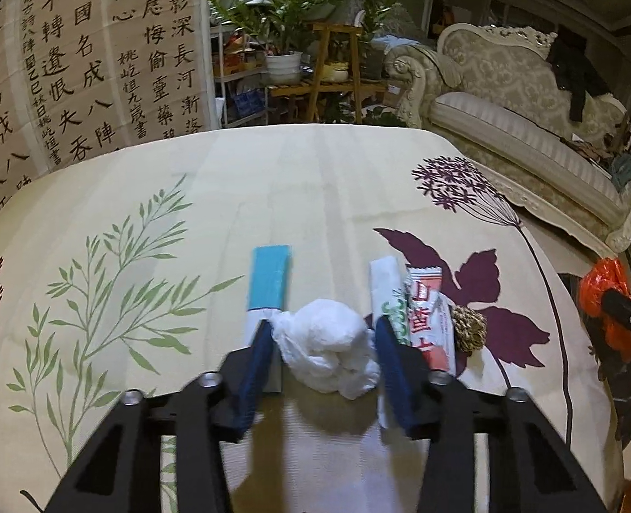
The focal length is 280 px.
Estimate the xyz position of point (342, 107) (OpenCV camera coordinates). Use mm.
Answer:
(125, -707, 1167)

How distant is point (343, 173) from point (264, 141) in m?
0.11

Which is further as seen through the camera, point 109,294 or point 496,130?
point 496,130

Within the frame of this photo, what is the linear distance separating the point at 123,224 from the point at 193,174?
86mm

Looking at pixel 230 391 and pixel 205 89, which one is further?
pixel 205 89

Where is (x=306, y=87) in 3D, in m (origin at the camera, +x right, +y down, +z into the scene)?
(-0.041, -0.683, 0.965)

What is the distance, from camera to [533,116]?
4.039 feet

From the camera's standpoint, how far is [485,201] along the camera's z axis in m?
0.23

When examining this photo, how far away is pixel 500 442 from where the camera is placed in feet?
0.17

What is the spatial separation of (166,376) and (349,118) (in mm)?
1352

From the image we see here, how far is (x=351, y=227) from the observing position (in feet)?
0.65

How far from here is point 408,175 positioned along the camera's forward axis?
251 millimetres

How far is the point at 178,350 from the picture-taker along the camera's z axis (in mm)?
130

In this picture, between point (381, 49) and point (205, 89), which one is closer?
point (205, 89)

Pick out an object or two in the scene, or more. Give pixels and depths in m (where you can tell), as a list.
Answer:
- small woven brown ball (468, 329): 0.125 m
- flowered tablecloth (141, 208): 0.211 m
- blue-and-white wrapper (269, 282): 0.156 m
- calligraphy screen (73, 69)
- white-green wrapper (385, 289): 0.146 m
- red-and-white snack packet (428, 311): 0.130 m

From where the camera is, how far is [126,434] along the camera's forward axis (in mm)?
48

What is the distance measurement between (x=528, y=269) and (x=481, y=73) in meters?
1.98

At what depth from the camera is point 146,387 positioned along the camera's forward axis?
113 millimetres
